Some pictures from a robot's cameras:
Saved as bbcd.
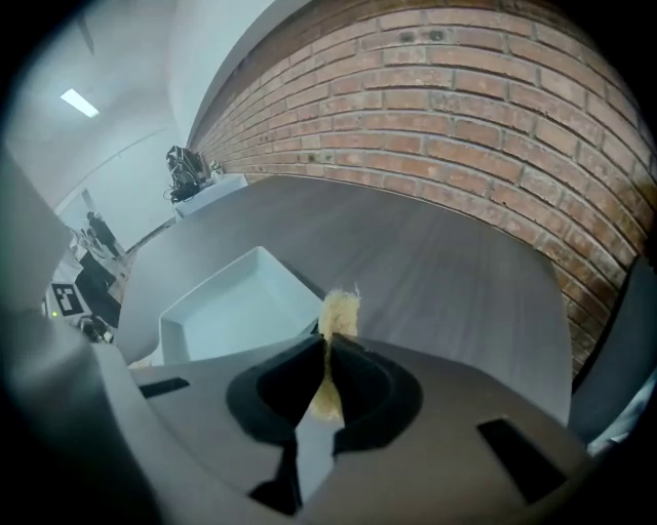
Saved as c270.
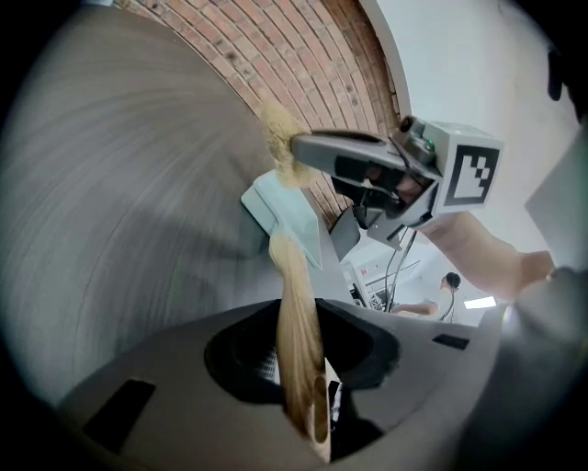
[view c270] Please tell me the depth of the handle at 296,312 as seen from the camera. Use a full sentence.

From the lens, the handle at 296,312 is about 7.7 centimeters away.

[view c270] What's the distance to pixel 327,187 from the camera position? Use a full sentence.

Looking through the camera, pixel 327,187 is about 86.9 centimeters away.

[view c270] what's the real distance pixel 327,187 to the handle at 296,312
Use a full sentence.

In the real scene, pixel 327,187 and the handle at 296,312 are separated by 88.9 centimeters, point to point.

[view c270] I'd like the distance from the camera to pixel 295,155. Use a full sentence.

Relative to the camera, pixel 295,155 sits at a depth of 12.9 centimeters.

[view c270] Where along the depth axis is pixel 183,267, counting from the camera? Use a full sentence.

Relative to the camera, pixel 183,267 sits at a depth of 7.2 centimeters.

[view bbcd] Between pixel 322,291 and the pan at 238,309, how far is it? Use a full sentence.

The distance of the pan at 238,309 from pixel 322,291 is about 12.7 centimeters.

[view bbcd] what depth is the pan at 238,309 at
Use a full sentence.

The pan at 238,309 is at a depth of 20.1 centimeters.

